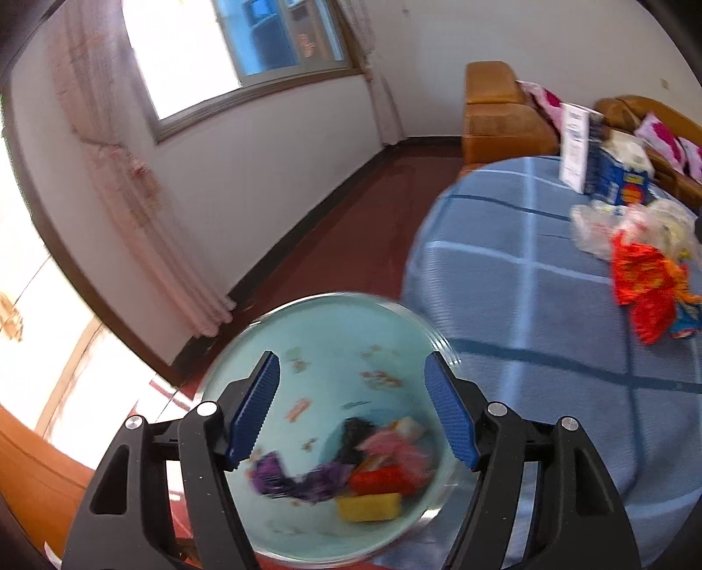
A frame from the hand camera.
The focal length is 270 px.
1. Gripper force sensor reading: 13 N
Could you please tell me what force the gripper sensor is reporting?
13 N
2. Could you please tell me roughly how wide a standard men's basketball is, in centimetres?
About 24 cm
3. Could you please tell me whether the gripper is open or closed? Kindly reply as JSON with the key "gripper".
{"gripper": "open"}
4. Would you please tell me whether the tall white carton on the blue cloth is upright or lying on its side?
The tall white carton is standing upright.
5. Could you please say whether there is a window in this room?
Yes, there is.
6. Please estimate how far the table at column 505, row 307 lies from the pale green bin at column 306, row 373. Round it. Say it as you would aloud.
twenty-two centimetres
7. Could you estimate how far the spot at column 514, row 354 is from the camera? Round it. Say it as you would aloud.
fifteen centimetres
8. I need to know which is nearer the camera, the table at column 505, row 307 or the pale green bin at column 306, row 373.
the table
